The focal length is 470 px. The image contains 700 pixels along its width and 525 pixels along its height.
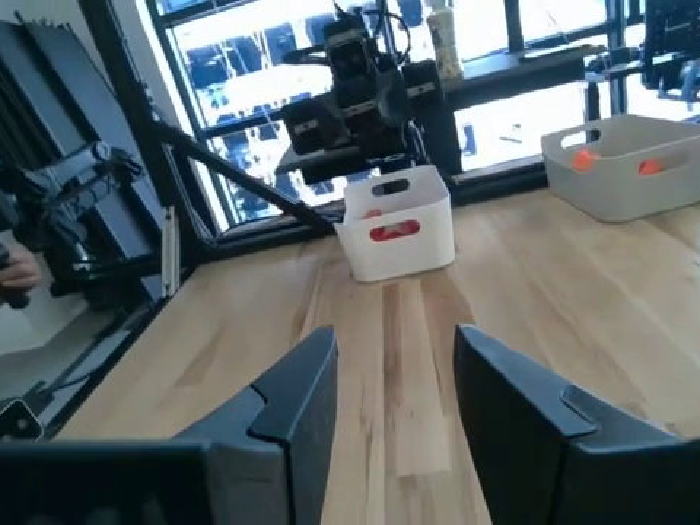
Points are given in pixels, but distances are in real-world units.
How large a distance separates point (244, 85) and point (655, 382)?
343.7cm

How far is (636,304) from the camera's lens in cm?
40.2

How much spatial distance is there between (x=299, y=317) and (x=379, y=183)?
271 mm

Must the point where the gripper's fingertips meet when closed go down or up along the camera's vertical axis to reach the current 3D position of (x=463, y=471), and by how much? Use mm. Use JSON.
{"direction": "down", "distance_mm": 113}

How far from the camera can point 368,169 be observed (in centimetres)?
72.6

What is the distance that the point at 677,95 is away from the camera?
314.0 centimetres

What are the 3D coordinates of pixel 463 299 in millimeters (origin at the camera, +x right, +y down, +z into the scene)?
(116, 38, 485)

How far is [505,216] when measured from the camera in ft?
2.160

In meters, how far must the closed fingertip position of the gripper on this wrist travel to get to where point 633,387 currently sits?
0.287

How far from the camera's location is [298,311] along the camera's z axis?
0.555 metres

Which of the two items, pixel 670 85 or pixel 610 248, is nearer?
pixel 610 248

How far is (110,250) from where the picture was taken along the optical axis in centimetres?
257.1

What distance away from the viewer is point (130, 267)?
2.694 feet

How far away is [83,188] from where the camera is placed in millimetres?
900

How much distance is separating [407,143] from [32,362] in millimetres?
2696

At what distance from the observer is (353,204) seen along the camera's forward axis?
70.6cm

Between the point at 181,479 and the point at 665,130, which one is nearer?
the point at 181,479

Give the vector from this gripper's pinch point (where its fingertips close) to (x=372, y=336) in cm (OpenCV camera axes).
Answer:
(1.1, 5.4, 35.6)

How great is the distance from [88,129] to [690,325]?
10.013ft

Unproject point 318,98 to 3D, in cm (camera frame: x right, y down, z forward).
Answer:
(-3.6, -19.0, 54.8)

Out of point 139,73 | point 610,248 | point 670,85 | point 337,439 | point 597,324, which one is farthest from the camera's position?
point 670,85

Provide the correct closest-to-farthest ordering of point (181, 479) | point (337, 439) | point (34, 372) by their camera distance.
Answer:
point (181, 479), point (337, 439), point (34, 372)

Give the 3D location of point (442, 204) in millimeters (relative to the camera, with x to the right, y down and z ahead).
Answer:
(104, -65, 530)

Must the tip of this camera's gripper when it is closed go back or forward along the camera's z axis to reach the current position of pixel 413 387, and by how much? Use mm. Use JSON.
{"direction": "forward", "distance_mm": 272}

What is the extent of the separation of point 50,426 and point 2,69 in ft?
8.411

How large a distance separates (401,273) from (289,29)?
3076mm
